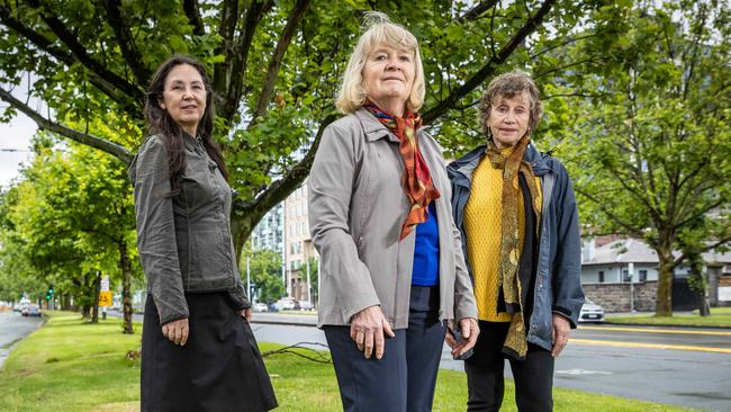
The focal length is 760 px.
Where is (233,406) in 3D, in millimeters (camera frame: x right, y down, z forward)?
(-572, 868, 3287)

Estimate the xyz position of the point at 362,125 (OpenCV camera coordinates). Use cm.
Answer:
(-1, -29, 278)

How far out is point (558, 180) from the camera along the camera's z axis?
12.3 feet

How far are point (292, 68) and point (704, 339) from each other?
13.3m

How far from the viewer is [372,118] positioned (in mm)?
2830

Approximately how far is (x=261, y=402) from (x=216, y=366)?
27cm

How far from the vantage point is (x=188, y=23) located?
9.33 meters

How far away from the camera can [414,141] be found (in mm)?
2861

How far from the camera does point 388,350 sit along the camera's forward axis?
8.39 ft

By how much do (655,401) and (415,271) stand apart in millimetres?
7458

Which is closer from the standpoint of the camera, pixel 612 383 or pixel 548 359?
pixel 548 359

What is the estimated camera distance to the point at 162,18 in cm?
821

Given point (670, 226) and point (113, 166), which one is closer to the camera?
point (113, 166)

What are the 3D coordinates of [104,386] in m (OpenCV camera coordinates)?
(-3.50, 2.42, 10.17)

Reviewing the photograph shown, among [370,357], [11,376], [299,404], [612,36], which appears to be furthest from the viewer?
[11,376]

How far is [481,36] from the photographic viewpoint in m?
9.54

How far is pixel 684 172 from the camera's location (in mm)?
27438

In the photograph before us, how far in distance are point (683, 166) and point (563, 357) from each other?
541 inches

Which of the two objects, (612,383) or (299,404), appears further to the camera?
(612,383)

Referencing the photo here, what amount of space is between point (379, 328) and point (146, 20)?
717 centimetres

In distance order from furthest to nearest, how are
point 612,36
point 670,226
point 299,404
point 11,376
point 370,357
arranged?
1. point 670,226
2. point 11,376
3. point 612,36
4. point 299,404
5. point 370,357

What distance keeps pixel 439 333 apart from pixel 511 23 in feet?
25.3

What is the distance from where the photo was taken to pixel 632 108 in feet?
93.6
